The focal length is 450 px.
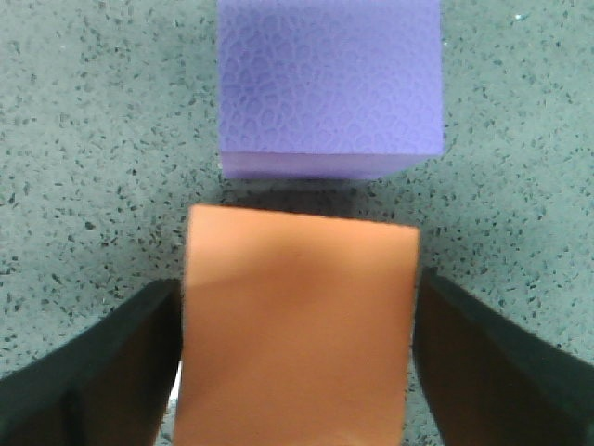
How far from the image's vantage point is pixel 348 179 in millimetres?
180

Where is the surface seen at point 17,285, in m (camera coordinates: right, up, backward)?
(-0.099, -0.030, -0.163)

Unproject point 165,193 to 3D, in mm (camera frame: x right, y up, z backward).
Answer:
(-50, 3, -171)

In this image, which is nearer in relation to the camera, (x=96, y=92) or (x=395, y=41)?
(x=395, y=41)

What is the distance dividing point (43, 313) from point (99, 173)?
5.3cm

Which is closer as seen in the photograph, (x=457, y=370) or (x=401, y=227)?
(x=457, y=370)

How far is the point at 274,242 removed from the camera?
4.58 inches

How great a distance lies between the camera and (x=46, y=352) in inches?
6.40

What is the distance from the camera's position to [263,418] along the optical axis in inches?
4.42

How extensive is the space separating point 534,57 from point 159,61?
0.505 feet

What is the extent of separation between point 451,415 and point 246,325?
5.0 centimetres

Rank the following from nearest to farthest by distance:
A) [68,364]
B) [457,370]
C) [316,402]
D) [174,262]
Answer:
[68,364] → [457,370] → [316,402] → [174,262]

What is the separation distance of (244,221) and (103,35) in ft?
0.347

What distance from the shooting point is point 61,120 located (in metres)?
0.168

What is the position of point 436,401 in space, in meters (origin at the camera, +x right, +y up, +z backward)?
(0.031, -0.045, -0.103)

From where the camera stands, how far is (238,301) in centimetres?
11.4

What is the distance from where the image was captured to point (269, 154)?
12.1 centimetres

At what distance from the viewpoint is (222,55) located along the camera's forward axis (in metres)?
0.118

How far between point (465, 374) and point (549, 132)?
0.140 meters

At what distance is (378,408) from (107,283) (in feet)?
0.346

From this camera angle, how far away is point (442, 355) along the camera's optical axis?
0.101 metres

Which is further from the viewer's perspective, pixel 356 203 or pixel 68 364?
pixel 356 203

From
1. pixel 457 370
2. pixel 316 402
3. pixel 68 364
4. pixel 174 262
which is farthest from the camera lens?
pixel 174 262
